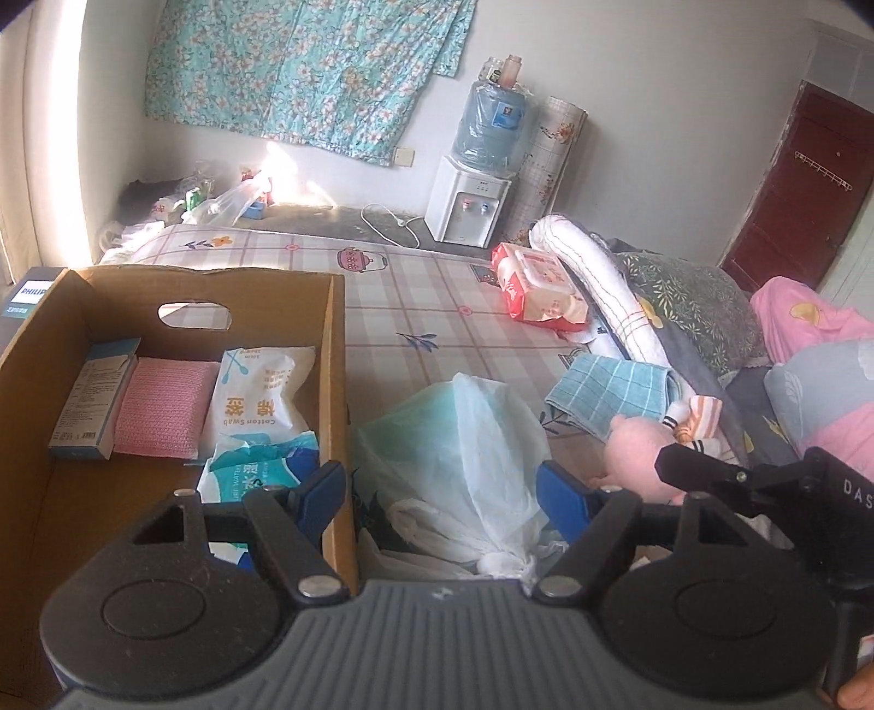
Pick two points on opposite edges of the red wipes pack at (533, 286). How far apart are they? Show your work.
Real size: about 14.1 cm
Endpoints: (496, 276), (586, 301)
Size in the image = sqrt((586 - 496)^2 + (301 - 276)^2) = 93 px
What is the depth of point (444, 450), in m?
0.26
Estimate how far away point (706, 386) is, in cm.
44.4
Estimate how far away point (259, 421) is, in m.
0.31
